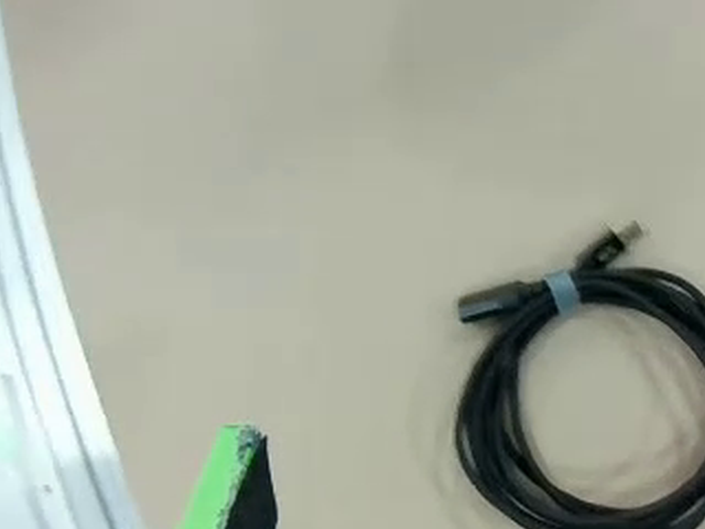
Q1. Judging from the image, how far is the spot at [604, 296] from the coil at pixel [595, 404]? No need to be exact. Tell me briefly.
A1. About 5 cm apart.

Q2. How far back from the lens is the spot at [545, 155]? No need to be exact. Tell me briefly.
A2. About 39 cm from the camera.

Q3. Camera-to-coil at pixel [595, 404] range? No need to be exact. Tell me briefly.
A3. 36 cm or so.

